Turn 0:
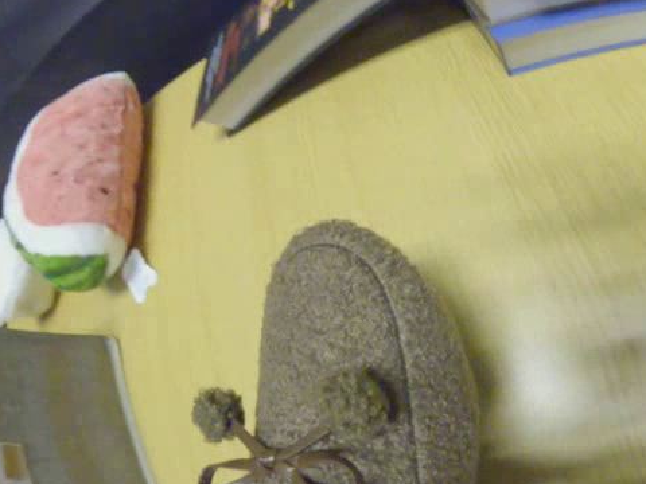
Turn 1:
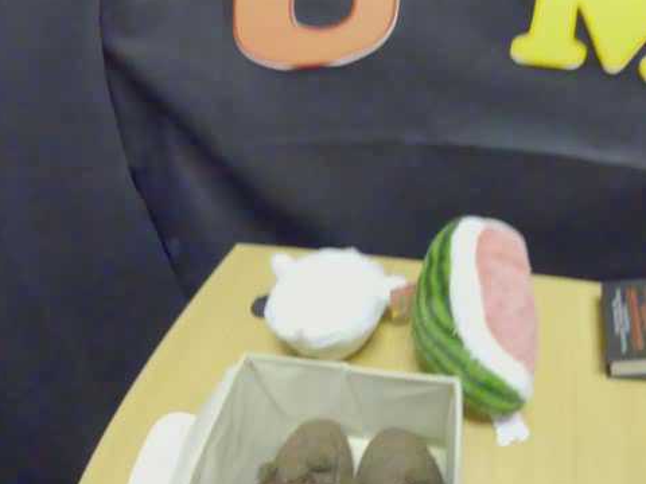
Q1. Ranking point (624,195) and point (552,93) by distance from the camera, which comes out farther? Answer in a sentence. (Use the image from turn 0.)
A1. Given point (624,195) and point (552,93), the farther one from the lens is point (552,93).

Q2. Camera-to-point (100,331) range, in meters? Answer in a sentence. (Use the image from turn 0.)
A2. From the lens, point (100,331) is about 0.419 metres away.

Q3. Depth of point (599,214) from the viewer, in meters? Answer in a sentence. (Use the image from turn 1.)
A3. Point (599,214) is at a depth of 0.644 metres.

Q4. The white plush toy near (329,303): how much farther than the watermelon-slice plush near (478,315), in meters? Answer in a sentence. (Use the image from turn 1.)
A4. Subtracting the depth of the watermelon-slice plush near (478,315) from that of the white plush toy near (329,303) gives 0.097 metres.

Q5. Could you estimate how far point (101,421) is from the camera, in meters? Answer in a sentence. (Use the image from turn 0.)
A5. The camera sees point (101,421) at a depth of 0.323 metres.

